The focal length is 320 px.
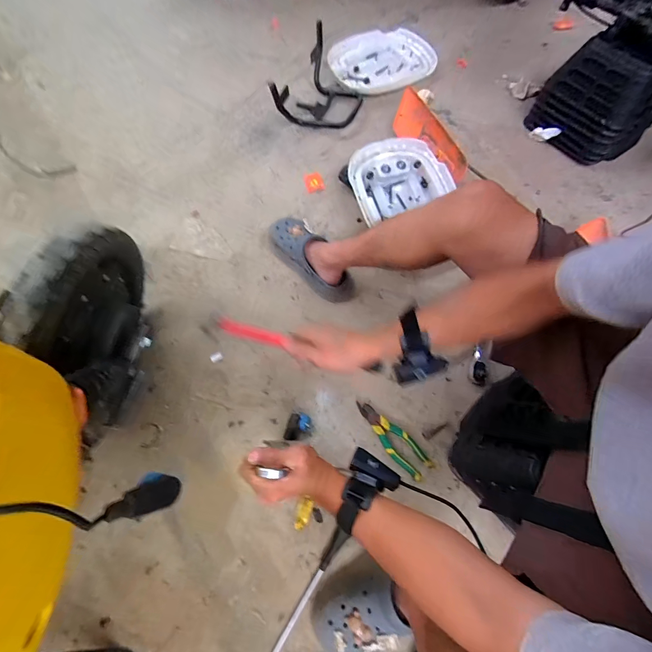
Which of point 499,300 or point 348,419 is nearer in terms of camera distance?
point 499,300

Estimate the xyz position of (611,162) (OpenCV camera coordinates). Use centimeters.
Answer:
(83.7, -47.9, 94.7)

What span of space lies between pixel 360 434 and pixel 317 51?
3.625 ft

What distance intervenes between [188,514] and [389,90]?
139.0 centimetres

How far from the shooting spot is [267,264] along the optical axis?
2.813 feet

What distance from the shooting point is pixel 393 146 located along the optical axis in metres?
0.90

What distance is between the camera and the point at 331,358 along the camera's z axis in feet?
1.49

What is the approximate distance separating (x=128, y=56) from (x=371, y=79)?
863 millimetres

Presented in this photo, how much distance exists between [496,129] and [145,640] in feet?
5.10

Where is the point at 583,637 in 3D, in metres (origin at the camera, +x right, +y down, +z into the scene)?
(0.184, 0.223, 0.231)

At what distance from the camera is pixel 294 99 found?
1.03 meters

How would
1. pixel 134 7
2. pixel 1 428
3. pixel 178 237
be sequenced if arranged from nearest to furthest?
1. pixel 1 428
2. pixel 178 237
3. pixel 134 7

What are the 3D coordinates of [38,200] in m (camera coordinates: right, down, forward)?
(-0.831, -0.363, 0.937)

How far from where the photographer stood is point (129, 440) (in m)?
0.70

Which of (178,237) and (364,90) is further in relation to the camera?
(364,90)

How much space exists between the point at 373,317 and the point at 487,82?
101.8 centimetres

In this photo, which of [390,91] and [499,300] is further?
[390,91]

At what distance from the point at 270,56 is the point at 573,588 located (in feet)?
5.26

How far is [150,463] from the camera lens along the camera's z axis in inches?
26.93

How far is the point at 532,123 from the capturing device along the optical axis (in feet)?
3.27

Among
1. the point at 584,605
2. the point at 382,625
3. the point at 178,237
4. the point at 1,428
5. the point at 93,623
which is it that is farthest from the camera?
the point at 178,237

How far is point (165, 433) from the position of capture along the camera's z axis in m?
0.71

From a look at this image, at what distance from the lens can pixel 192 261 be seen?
33.70 inches
